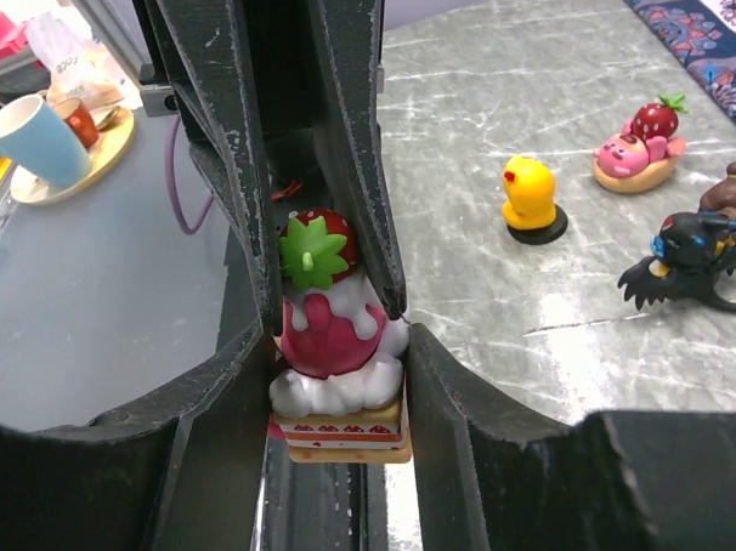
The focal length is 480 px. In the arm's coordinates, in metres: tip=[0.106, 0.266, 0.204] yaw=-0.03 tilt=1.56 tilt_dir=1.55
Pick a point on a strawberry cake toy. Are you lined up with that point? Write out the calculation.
Strawberry cake toy: at (334, 336)
Going straight down, the gripper lands at: (339, 331)
Gap right in the picture ≈ 0.008 m
Gap up in the picture ≈ -0.018 m
Picture right, in the arm's axes = (cos(yaw), sin(yaw)) = (cos(-0.03), sin(-0.03)) = (1.000, -0.030)
Picture up, in the arm's axes = (-sin(yaw), cos(yaw)) = (0.030, 1.000)
Move = gap right * picture right + gap up * picture up = 0.008 * (1.000, -0.030) + (-0.018) * (0.030, 1.000) = (0.007, -0.018) m
Target = tip + move = (0.106, 0.266) + (0.007, -0.018) = (0.113, 0.248) m
Distance to move = sqrt(0.007^2 + (-0.018)^2) = 0.019 m
Lined up (within 0.02 m)? 0.019 < 0.02, so yes
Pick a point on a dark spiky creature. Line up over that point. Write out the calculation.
Dark spiky creature: at (688, 256)
Going straight down, the gripper lands at: (339, 331)
Gap right in the picture ≈ 0.168 m
Gap up in the picture ≈ 0.111 m
Picture right, in the arm's axes = (cos(yaw), sin(yaw)) = (cos(-0.03), sin(-0.03)) = (1.000, -0.030)
Picture up, in the arm's axes = (-sin(yaw), cos(yaw)) = (0.030, 1.000)
Move = gap right * picture right + gap up * picture up = 0.168 * (1.000, -0.030) + 0.111 * (0.030, 1.000) = (0.171, 0.106) m
Target = tip + move = (0.106, 0.266) + (0.171, 0.106) = (0.277, 0.372) m
Distance to move = sqrt(0.171^2 + 0.106^2) = 0.201 m
Lined up already (within 0.02 m)? 0.201 >= 0.02, so no
